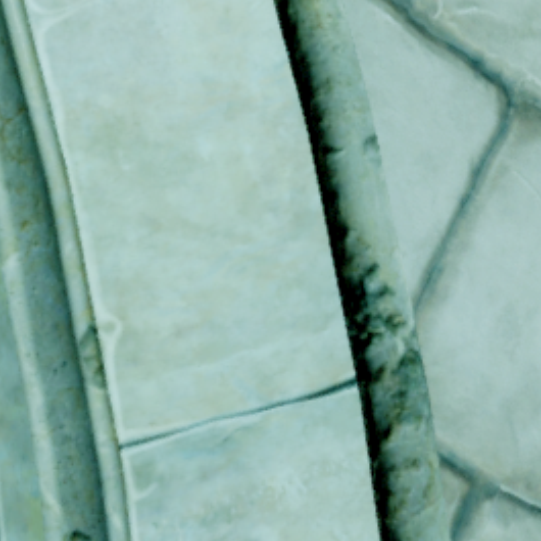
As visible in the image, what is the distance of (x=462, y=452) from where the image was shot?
0.90 metres

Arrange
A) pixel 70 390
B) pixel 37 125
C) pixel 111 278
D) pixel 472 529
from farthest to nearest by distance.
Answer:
pixel 472 529 > pixel 70 390 > pixel 111 278 > pixel 37 125

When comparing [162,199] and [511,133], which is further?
[511,133]

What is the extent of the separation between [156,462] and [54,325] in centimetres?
20

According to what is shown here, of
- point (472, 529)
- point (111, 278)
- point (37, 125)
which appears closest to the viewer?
point (37, 125)

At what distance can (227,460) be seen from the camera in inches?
31.8

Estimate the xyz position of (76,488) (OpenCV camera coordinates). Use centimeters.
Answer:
(-22, 24, 85)

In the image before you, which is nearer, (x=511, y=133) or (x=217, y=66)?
(x=217, y=66)

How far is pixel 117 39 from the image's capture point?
73 cm

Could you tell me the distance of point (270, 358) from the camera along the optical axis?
808 millimetres

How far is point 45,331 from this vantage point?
2.71 feet

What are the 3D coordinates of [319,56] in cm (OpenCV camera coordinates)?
(6, -25, 73)

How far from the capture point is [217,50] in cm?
76

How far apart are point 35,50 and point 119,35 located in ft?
0.30

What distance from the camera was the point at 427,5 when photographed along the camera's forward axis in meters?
0.83

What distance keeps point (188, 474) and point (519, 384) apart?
0.44 meters

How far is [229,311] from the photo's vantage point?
31.2 inches

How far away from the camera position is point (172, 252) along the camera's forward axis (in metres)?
0.77

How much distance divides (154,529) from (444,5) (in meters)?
0.73

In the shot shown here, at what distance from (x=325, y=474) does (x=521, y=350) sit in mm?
311

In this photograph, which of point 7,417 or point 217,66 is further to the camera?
point 7,417

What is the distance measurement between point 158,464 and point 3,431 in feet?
0.68

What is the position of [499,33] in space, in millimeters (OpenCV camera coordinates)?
(324, -335, 852)
